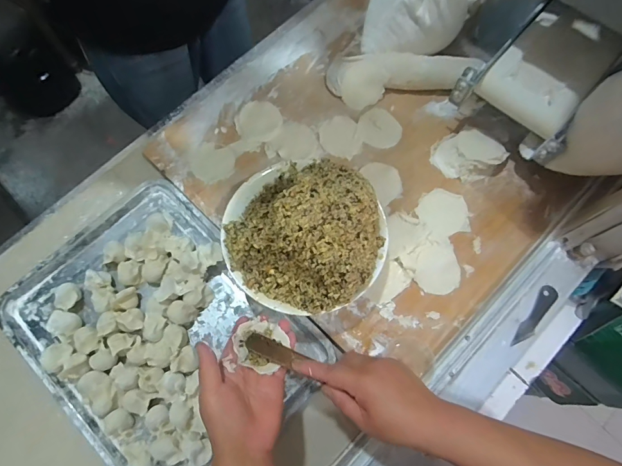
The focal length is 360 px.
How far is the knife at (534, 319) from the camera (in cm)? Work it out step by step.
Edge pixels: (549, 285), (513, 345)
True span parallel to the image plane ≈ 10.1 cm
Apparent span = √((549 - 513)² + (345 - 285)²) = 70 px
Distance from the camera = focal length × true span / apparent span = 360 × 10.1 / 70 = 51.9 cm
